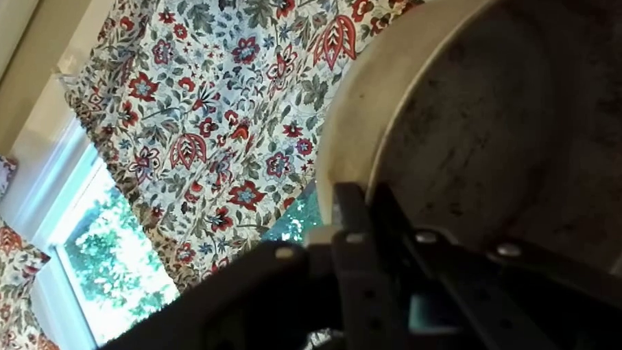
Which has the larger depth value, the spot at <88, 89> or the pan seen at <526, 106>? It would be the spot at <88, 89>.
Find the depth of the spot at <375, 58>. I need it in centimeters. It's 17.6cm away.
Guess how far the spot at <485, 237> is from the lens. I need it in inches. Approximately 10.0in.
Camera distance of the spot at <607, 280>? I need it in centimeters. Somewhere near 11.3cm.
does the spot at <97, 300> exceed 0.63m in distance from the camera Yes
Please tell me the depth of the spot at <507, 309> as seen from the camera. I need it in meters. Looks like 0.095m.
